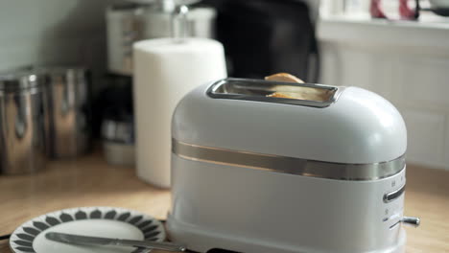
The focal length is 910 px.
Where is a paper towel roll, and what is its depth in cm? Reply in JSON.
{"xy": [166, 92], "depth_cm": 142.6}
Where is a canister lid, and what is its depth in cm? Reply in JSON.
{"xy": [62, 72], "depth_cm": 156.0}
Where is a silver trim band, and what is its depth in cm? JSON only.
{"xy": [289, 164], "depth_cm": 114.3}
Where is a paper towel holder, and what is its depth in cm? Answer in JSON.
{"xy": [179, 23], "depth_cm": 151.0}
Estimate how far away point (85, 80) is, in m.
1.587
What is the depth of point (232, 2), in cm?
166.1
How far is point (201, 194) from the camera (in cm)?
119.9
